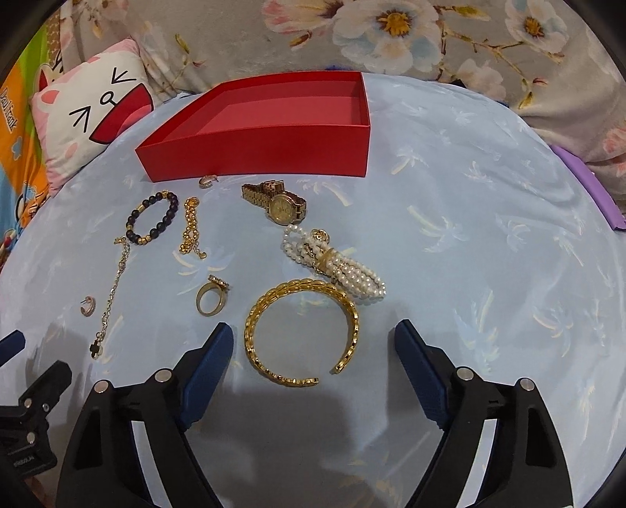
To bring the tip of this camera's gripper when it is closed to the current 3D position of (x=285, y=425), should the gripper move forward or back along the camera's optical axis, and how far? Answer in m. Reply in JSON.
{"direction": "back", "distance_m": 0.036}

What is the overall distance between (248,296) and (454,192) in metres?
0.19

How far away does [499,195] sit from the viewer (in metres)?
0.18

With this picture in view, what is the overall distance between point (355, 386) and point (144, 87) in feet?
2.35

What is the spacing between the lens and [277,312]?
0.423 ft

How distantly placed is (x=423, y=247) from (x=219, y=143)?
186 millimetres

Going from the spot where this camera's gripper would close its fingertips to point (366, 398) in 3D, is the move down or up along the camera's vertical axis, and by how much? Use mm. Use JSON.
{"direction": "down", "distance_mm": 28}

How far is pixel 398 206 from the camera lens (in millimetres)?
175

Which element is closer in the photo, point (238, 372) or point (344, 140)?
point (238, 372)

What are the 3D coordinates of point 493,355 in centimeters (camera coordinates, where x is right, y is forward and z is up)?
(10.2, 10.3, -5.3)

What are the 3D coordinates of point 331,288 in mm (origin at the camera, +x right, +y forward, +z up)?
(9, 134, -15)

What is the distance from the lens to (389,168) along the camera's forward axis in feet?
0.67

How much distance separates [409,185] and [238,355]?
183mm

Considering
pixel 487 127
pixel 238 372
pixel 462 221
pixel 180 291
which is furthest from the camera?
pixel 487 127

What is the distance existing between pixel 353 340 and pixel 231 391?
67 millimetres

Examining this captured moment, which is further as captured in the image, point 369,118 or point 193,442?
point 369,118

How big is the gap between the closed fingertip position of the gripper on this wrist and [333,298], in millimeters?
20

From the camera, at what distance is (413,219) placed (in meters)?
0.17

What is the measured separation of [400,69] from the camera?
37.0cm

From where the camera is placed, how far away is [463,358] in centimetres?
10.5

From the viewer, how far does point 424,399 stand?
7.4cm

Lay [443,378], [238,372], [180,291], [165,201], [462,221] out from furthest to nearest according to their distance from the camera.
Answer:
[165,201] > [462,221] > [180,291] > [238,372] > [443,378]

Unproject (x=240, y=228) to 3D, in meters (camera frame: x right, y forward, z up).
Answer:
(-0.054, 0.170, 0.025)

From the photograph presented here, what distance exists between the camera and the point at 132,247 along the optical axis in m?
0.17

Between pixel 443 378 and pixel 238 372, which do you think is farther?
pixel 238 372

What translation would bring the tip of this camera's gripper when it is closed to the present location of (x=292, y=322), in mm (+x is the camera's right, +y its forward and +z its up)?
(-13, -4, 5)

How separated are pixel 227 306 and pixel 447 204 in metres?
0.18
